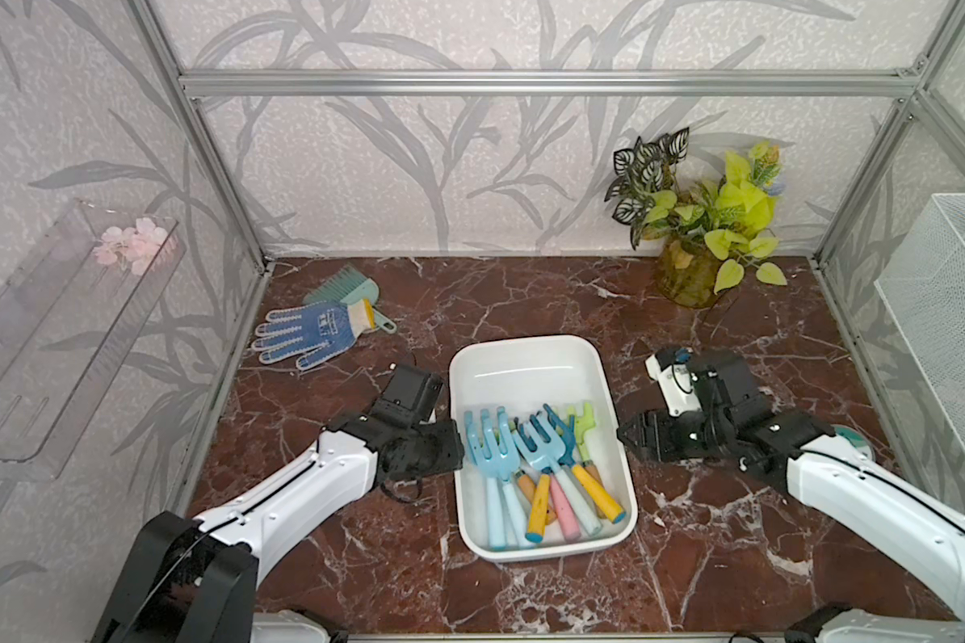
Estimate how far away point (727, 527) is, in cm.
87.8
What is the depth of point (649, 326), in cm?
112.2
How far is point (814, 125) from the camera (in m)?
1.05
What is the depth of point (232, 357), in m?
1.12
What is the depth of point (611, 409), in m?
0.92
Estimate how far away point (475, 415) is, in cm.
94.5
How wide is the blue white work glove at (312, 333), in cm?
12.1
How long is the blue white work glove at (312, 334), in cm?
22.8
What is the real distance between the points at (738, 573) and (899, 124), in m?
0.78
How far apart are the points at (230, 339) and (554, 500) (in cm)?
70.8
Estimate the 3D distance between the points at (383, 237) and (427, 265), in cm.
11.6
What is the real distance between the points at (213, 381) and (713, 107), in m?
1.02
